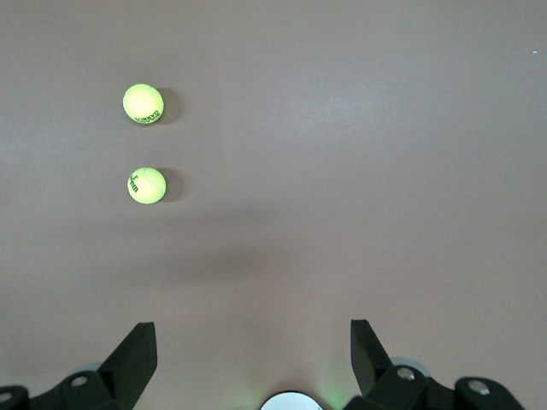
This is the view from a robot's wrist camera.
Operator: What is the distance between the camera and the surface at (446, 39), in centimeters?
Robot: ~60.3 centimeters
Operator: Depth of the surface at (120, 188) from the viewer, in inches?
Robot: ~25.8 inches
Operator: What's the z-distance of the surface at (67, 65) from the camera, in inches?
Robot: ~24.3 inches
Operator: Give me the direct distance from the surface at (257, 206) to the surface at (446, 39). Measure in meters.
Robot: ~0.469 meters
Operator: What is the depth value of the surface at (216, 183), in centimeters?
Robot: ~65.1 centimeters
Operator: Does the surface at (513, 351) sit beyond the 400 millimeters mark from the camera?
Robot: Yes
